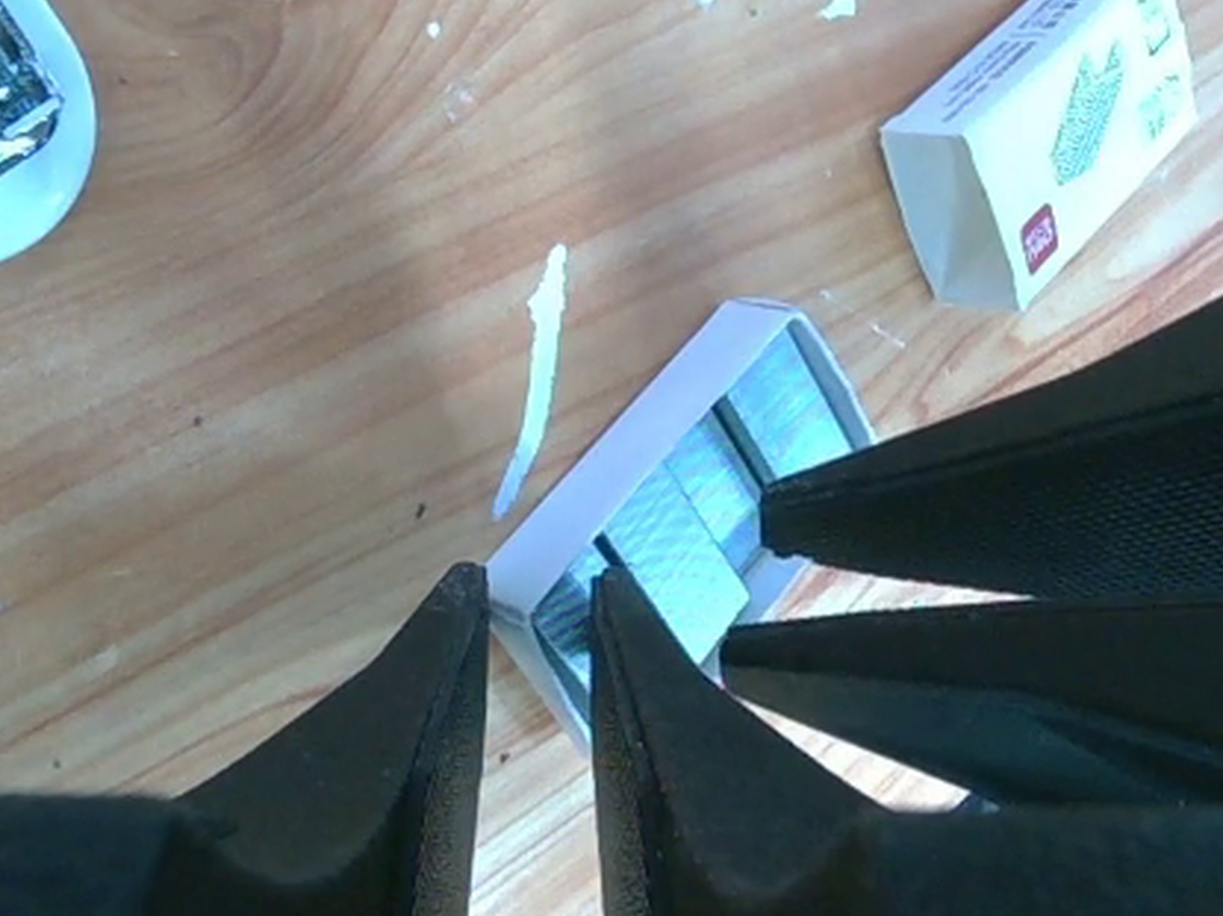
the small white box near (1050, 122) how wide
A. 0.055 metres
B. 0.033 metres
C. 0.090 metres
B
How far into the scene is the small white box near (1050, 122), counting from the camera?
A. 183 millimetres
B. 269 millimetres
A
